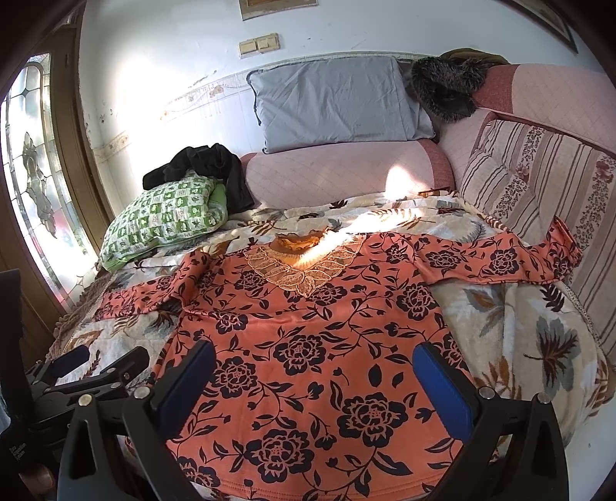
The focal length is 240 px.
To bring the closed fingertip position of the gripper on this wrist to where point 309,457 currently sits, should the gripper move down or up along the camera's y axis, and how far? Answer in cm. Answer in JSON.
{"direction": "down", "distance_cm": 17.0}

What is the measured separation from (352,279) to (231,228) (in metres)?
0.466

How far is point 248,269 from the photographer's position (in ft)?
1.718

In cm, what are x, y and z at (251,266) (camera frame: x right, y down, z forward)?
(-14.0, -1.0, 53.0)

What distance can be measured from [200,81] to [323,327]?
1108 millimetres

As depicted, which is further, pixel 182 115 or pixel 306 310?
pixel 182 115

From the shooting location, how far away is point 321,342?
33.7 cm

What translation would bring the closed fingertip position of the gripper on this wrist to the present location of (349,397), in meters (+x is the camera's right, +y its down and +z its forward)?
(0.044, 0.117, 0.127)

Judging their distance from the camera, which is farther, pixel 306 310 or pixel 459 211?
pixel 459 211

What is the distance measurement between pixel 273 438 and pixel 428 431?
179mm

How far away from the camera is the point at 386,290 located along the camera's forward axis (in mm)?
400

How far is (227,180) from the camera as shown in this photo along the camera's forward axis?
0.746m

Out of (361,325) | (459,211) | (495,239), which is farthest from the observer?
(459,211)

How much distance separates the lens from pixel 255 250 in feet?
1.894

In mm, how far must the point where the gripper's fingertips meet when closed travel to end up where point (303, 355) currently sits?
207

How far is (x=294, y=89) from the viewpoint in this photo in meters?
0.666

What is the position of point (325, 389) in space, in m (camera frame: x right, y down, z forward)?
(0.016, 0.147, 0.266)

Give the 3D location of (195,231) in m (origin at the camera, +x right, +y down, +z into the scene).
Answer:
(-0.356, -0.119, 0.645)

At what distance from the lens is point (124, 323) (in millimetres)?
422

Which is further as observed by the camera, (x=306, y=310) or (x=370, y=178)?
(x=370, y=178)

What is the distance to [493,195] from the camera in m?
0.501

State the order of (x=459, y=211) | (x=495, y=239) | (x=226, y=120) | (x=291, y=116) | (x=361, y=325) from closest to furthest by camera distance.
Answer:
(x=361, y=325)
(x=495, y=239)
(x=459, y=211)
(x=291, y=116)
(x=226, y=120)

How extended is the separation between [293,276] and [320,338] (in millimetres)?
174

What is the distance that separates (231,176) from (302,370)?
0.688 meters

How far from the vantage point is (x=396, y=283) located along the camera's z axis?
409mm

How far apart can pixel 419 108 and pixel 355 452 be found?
1034 mm

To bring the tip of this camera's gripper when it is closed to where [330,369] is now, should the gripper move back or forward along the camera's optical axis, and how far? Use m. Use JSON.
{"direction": "forward", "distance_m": 0.162}
